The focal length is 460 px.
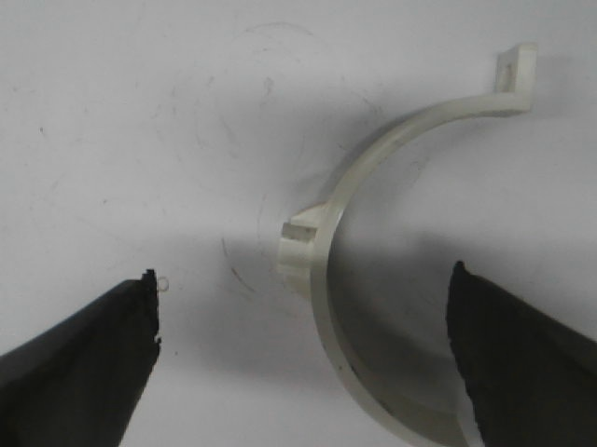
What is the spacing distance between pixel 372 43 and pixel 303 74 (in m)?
0.027

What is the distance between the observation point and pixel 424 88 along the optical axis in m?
0.167

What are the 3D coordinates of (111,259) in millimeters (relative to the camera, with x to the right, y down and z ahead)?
(-75, 23, 183)

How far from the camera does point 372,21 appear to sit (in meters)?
0.167

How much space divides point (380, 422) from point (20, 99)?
183 mm

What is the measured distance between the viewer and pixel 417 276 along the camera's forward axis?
0.567ft

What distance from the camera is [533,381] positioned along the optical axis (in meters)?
0.080

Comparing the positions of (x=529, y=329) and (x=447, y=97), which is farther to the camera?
(x=447, y=97)

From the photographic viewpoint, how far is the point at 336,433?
0.593 ft

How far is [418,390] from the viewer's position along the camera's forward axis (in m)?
0.176

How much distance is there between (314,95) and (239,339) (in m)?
0.099

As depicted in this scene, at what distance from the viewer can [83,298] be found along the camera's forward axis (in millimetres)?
185

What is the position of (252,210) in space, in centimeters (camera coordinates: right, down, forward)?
(-1.8, 0.3, 17.7)

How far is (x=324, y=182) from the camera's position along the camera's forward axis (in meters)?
0.173

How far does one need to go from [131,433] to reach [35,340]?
5.19 inches

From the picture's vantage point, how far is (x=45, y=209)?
18.4 centimetres

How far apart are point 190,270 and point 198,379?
0.044 metres

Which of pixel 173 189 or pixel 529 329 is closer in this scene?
pixel 529 329

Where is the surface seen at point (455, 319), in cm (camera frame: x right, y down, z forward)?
(3.9, 2.9, 11.3)

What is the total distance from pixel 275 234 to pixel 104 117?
81 millimetres
